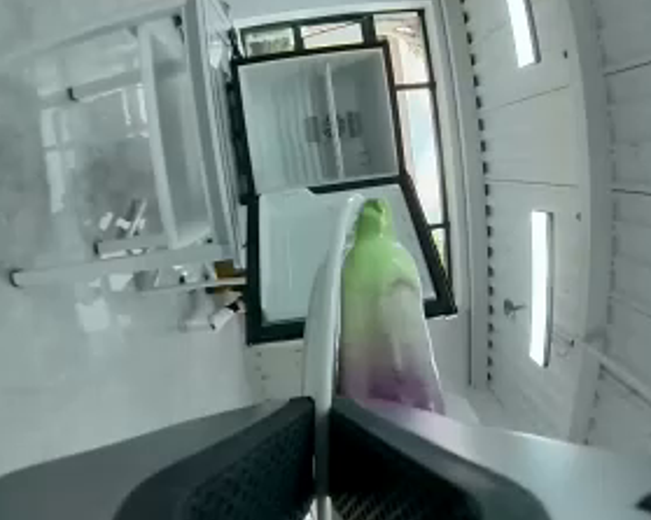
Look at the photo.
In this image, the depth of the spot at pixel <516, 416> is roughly 12.6 ft.
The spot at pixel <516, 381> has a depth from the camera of 12.4 ft.
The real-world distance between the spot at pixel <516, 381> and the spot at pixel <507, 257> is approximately 4.8 ft.
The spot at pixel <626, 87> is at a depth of 5.4 ft.
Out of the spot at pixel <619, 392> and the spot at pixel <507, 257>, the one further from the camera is the spot at pixel <507, 257>.
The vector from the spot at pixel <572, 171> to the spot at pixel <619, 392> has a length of 5.7 ft.
